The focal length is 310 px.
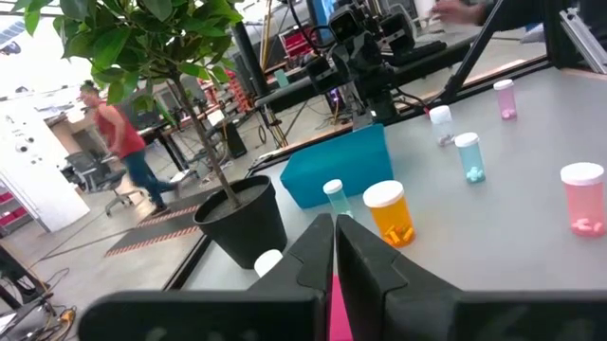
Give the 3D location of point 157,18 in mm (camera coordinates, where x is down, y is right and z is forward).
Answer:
(-157, -150, 308)

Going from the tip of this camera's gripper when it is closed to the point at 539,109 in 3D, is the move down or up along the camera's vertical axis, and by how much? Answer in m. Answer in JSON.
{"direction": "up", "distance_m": 0.100}

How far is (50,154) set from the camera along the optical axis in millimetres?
3705

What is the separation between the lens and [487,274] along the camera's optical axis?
0.23m

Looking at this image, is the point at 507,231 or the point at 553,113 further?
the point at 553,113

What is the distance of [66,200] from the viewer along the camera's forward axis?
388.5 centimetres

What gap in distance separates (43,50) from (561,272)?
482.8 cm

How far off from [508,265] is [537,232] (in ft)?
0.14

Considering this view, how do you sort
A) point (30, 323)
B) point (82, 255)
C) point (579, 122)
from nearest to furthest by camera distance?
point (579, 122) → point (30, 323) → point (82, 255)

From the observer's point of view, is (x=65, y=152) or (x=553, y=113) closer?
(x=553, y=113)

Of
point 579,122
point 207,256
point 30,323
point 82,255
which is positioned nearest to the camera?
point 579,122

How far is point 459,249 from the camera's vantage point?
0.864 ft

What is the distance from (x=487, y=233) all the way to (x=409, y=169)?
0.473 ft

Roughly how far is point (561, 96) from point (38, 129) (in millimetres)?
4767

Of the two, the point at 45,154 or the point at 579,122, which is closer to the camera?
the point at 579,122

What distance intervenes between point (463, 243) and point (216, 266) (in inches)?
11.56

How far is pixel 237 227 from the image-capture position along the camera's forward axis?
1.249 ft

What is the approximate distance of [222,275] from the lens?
38.0cm

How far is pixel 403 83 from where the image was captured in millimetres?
684

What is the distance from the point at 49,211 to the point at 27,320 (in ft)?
6.53

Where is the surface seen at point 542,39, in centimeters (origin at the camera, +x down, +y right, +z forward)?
(-25.4, 44.8, 57.4)

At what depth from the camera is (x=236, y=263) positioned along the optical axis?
1.296 feet

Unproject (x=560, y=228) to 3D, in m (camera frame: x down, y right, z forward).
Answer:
(0.044, 0.200, 0.239)

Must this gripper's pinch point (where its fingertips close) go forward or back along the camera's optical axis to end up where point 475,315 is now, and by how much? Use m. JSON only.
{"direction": "back", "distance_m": 0.074}

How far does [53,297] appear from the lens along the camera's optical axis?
7.932 ft

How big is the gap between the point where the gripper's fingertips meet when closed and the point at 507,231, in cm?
22.0

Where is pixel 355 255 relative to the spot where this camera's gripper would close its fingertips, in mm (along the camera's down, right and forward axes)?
(1, 2, -33)
